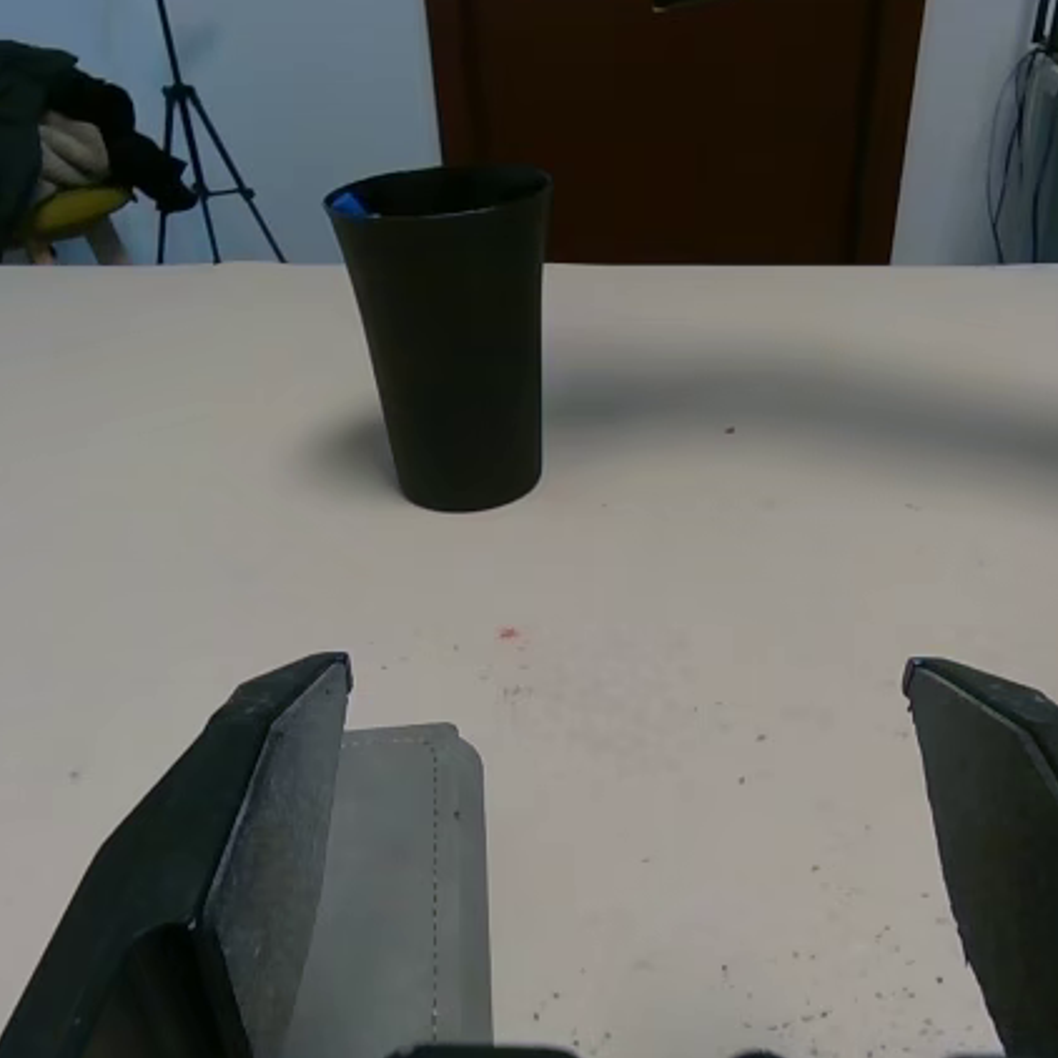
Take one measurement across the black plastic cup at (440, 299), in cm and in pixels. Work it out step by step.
Real size ≈ 13.3 cm
Endpoints: (436, 169), (447, 509)
Size in the image = √((447 - 436)² + (509 - 169)²) = 340 px
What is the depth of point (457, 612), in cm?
33.0
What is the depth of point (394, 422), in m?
0.375
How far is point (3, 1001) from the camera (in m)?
0.216
